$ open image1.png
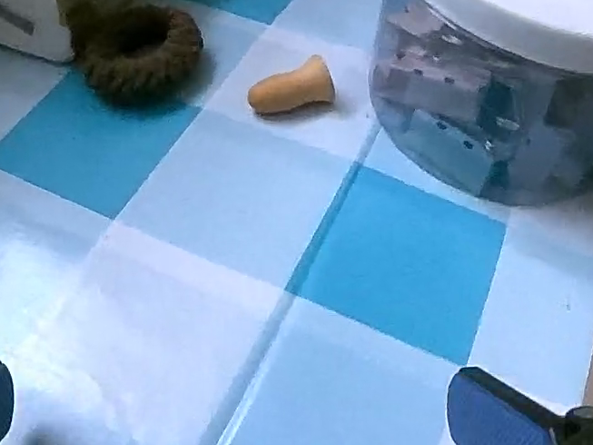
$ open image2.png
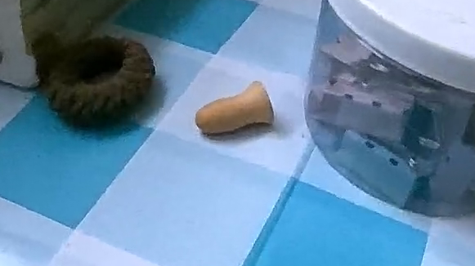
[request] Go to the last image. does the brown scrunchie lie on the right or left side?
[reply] left
